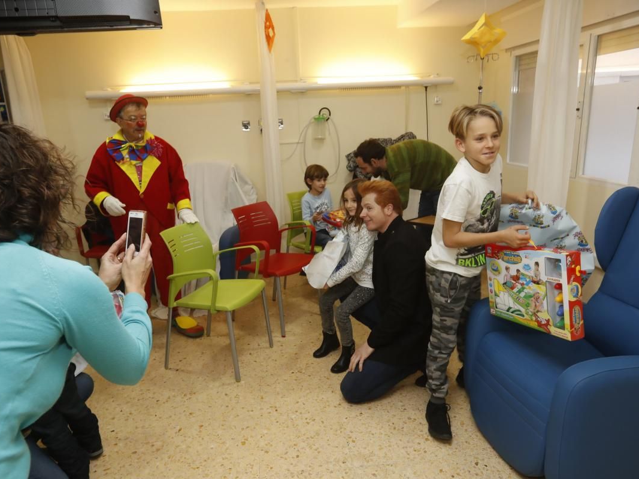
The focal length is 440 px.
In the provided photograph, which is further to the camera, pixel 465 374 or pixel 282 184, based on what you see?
pixel 282 184

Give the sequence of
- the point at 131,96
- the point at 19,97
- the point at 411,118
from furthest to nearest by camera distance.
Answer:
the point at 411,118
the point at 19,97
the point at 131,96

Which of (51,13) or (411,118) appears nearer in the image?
(51,13)

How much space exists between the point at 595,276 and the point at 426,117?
227 cm

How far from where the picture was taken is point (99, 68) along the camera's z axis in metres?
4.02

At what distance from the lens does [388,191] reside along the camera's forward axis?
6.96 ft

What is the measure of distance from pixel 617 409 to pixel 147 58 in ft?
14.0

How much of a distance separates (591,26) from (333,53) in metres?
2.15

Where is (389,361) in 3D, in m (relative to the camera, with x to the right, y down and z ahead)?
(0.34, 0.58, 2.12)

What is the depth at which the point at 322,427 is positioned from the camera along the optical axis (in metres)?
2.05

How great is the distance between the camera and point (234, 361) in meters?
2.42

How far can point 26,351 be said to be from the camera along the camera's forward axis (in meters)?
0.75

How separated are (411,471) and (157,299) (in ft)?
8.18

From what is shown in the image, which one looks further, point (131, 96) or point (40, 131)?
point (40, 131)

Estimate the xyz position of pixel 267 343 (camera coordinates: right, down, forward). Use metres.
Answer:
(-0.34, 0.67, 2.84)

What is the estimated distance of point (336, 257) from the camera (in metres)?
2.51

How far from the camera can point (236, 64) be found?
4.19 meters

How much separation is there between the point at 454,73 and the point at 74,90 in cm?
364

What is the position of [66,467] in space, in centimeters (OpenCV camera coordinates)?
(-93, 84, 160)

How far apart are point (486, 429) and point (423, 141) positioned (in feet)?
6.57

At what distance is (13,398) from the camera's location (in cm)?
75

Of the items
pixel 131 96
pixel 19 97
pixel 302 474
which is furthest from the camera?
pixel 19 97

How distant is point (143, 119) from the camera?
2.78m
